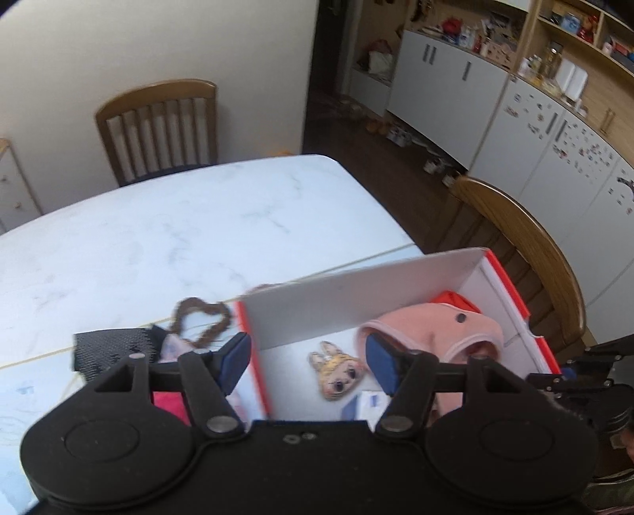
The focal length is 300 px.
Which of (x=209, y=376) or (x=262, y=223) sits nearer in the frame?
(x=209, y=376)

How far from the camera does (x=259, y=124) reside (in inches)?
46.43

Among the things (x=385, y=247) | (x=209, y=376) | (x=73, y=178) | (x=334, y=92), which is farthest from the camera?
(x=334, y=92)

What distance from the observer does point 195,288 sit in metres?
0.356

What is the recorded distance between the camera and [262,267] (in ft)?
1.273

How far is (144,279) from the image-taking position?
35.3 centimetres

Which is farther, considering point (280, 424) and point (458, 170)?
point (458, 170)

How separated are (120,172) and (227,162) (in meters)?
0.499

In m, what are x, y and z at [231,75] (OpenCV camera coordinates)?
(-0.320, -0.758, 0.946)

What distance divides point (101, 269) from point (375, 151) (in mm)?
2159

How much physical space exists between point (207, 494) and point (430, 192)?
2.103 metres

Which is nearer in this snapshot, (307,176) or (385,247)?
(385,247)

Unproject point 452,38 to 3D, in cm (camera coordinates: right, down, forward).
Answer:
(111.7, -183.9, 161.5)

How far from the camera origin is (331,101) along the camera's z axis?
2.647 metres

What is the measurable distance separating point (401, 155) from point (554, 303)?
198.4 centimetres

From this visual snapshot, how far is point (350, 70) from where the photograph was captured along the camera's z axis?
250.7 cm

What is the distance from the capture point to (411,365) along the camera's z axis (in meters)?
0.092

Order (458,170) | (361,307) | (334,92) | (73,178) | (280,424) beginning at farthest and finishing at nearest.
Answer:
(334,92), (458,170), (73,178), (361,307), (280,424)

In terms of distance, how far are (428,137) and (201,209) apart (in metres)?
2.148

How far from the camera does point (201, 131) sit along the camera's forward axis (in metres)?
0.999

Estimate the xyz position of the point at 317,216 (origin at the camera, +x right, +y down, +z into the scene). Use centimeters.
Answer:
(0.8, -8.1, 46.1)

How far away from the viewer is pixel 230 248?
402mm

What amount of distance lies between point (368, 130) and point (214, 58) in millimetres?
1753
